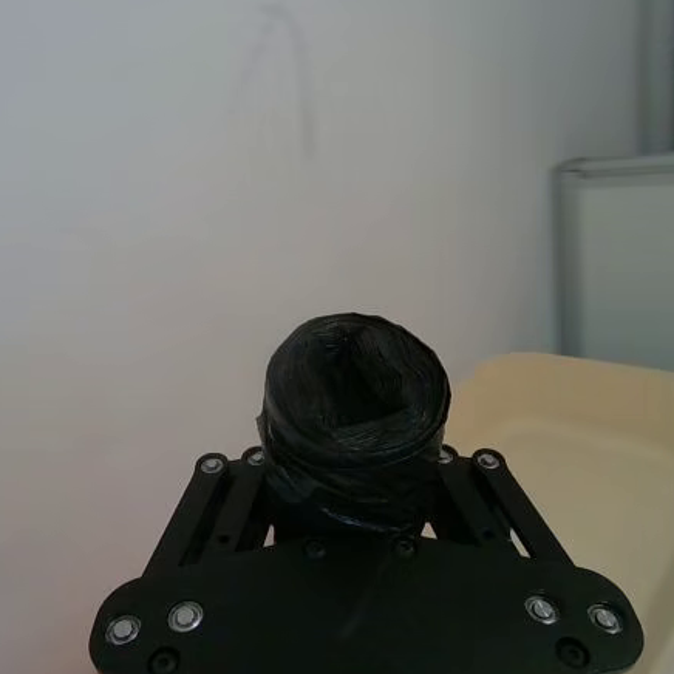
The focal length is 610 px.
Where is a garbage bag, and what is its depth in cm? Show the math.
Position in the image: (354, 388)
Endpoints: (261, 412), (441, 441)
Apparent size = √((441 - 261)² + (441 - 412)²) = 182 px
Physical size ≈ 4.2 cm
Depth = focal length · physical size / apparent size = 610 · 4.2 / 182 = 14.1 cm
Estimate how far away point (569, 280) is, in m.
0.83
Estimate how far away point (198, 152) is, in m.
0.39
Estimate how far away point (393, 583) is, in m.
0.11
